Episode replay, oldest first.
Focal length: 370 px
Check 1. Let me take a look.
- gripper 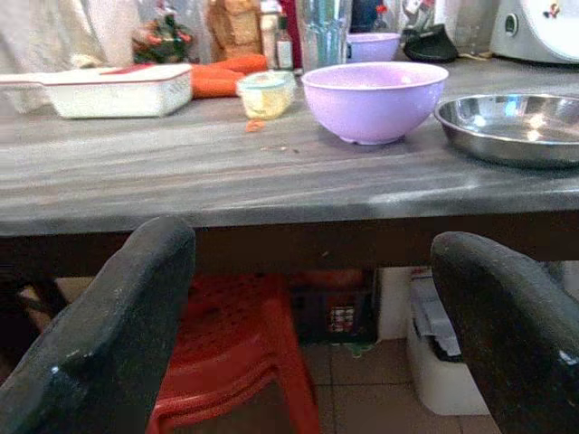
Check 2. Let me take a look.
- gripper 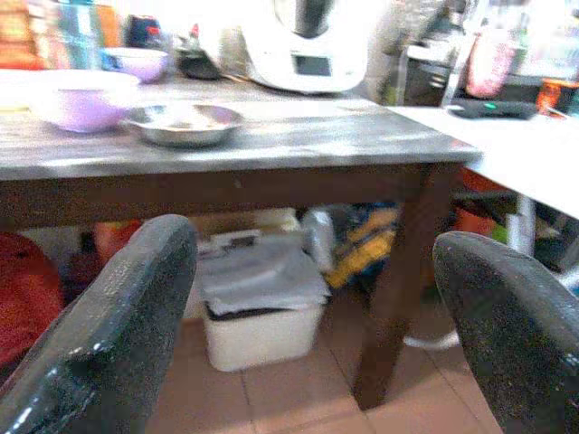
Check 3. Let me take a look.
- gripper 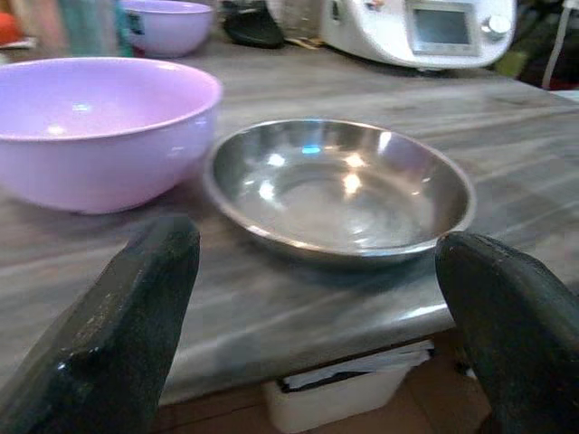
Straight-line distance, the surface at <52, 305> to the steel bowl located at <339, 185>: 6.9 in.
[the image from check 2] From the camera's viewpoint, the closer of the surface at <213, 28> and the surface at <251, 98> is the surface at <251, 98>.
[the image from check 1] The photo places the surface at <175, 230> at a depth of 3.5 in.
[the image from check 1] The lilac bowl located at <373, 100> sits 12.3 in from the camera.
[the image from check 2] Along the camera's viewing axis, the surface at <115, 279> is 2.7 in out.
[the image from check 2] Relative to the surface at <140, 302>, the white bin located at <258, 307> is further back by 33.4 in.
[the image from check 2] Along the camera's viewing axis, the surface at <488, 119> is 32.0 in out.
